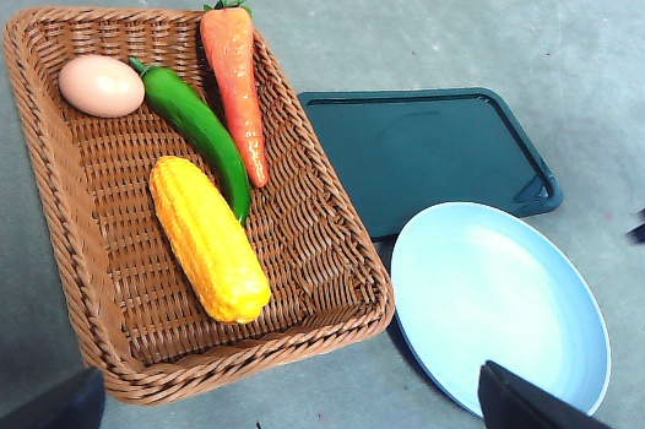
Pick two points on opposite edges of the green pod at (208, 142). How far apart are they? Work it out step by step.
True span: about 13.5 cm
Opposite edges: (149, 65), (251, 199)
Span in the image = sqrt((251 - 149)^2 + (199 - 65)^2) = 168 px
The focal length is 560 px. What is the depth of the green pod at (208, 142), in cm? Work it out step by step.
Depth = focal length * true span / span in the image = 560 * 13.5 / 168 = 45.0 cm
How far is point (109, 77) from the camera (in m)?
0.403
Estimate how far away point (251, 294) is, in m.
0.339
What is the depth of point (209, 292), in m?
0.343
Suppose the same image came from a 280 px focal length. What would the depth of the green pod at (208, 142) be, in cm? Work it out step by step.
Depth = focal length * true span / span in the image = 280 * 13.5 / 168 = 22.5 cm
